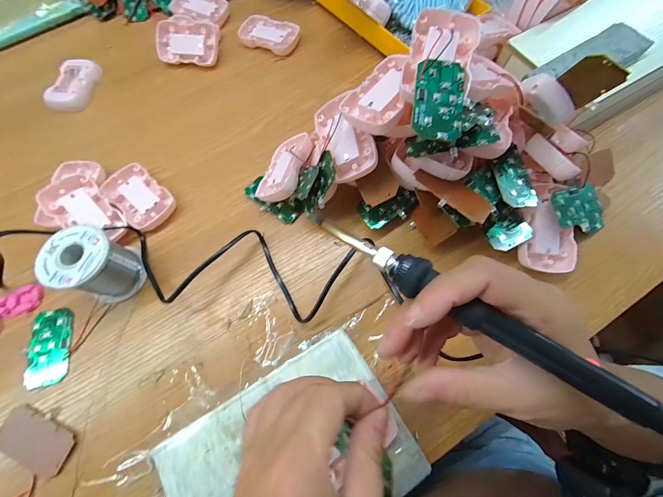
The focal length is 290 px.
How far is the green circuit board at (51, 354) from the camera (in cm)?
29.1
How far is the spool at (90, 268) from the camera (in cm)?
28.9
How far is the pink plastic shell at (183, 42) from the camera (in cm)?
43.1
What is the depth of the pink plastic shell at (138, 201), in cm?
34.2
